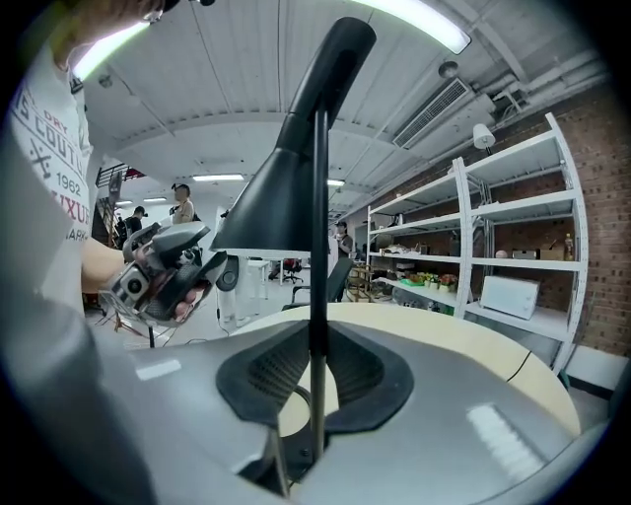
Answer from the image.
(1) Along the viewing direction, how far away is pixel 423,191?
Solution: The depth of pixel 423,191 is 5.1 feet.
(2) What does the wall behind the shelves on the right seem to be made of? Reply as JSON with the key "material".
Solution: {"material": "brick"}
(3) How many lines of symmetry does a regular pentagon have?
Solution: Five
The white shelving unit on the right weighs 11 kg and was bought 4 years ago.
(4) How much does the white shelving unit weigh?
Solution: 11 kg
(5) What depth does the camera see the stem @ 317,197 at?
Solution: The stem @ 317,197 appears at a camera distance of 0.3 feet.
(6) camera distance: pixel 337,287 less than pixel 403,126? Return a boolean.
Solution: True
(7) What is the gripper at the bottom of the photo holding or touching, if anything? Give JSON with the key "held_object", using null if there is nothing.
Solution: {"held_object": "black lamp"}
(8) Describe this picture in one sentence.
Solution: A wide-angle view of a large indoor workspace shows a black lamp between two dark gripper fingers over a round pale table, with white shelves on the right and a person holding another device on the left.
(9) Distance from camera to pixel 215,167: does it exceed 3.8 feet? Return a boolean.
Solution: True
